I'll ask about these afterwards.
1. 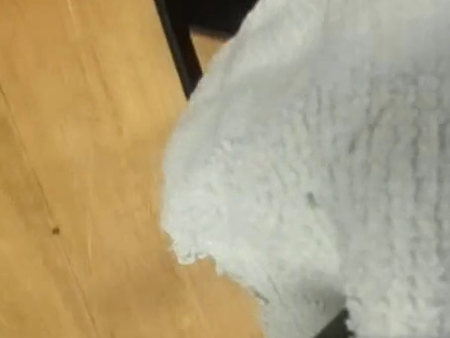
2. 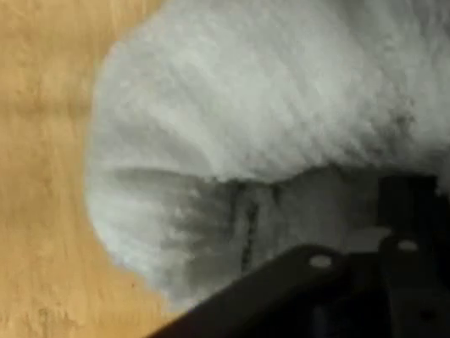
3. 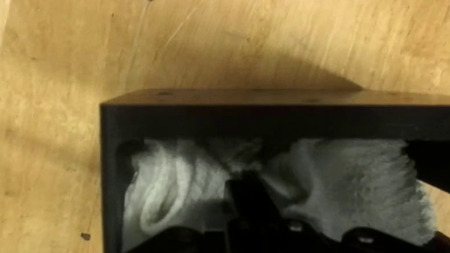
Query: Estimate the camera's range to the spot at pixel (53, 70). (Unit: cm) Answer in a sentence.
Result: Its depth is about 24.5 cm.
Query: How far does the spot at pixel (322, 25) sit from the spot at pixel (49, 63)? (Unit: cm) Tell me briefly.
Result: approx 16.3 cm
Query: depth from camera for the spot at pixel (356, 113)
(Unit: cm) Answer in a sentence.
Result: I'd say 11.5 cm.
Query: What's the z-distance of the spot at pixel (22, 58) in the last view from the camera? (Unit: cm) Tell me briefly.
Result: 24.3 cm.
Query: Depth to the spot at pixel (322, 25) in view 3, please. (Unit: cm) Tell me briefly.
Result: Maybe 25.8 cm.
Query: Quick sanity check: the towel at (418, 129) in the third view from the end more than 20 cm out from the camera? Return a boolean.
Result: False
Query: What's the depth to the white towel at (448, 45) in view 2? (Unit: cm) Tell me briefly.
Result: 12.7 cm from the camera.
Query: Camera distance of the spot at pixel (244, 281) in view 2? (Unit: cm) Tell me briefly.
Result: Maybe 11.5 cm.
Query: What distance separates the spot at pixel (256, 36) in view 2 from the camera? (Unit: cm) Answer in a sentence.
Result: It's 14.0 cm away.
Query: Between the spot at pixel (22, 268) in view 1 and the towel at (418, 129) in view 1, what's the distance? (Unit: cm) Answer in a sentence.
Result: I get 39.8 cm.
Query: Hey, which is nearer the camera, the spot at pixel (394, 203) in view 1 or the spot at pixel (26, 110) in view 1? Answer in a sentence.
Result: It's the spot at pixel (394, 203) in view 1.
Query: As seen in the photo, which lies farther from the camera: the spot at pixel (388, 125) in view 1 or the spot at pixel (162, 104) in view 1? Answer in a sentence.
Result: The spot at pixel (162, 104) in view 1 is more distant.
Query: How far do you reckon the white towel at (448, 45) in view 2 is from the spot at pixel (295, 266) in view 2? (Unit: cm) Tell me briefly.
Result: Roughly 5.7 cm.
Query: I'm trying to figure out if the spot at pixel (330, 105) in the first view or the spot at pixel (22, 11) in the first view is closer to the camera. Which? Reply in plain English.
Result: Should be the spot at pixel (330, 105) in the first view.
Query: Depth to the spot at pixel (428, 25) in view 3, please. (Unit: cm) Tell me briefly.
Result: Close to 26.4 cm.
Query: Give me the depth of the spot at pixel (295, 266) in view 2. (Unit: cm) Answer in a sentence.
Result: It's about 11.8 cm away.
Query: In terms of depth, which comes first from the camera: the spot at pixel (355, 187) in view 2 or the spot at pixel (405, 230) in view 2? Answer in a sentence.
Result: The nearer one is the spot at pixel (405, 230) in view 2.
